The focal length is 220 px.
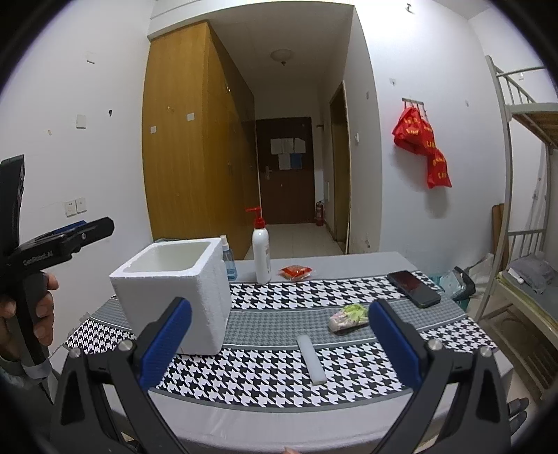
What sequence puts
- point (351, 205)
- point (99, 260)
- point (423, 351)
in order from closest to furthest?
point (423, 351) → point (99, 260) → point (351, 205)

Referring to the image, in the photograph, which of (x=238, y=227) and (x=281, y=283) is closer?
(x=281, y=283)

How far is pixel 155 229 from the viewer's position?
163.4 centimetres

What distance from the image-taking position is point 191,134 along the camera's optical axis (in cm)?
138.3

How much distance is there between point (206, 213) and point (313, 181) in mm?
2777

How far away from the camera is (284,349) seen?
0.336 metres

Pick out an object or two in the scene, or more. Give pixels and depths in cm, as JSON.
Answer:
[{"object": "tablecloth", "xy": [265, 328], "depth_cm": 39.3}, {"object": "box", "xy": [174, 290], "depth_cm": 27.6}]

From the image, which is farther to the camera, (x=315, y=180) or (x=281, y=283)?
(x=315, y=180)

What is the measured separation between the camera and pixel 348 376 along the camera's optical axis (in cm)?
26.4

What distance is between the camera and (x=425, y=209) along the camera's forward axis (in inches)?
52.97

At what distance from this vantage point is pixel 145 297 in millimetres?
276

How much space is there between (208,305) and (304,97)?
13.772 feet

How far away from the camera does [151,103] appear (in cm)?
129.3

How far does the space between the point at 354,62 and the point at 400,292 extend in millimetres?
1948

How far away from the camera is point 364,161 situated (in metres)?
1.619

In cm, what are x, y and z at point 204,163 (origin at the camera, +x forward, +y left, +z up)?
(145.4, 56.0, 55.0)

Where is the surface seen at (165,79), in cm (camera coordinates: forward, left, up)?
(122.4, 94.9, 132.2)

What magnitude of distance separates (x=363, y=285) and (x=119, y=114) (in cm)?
183.0
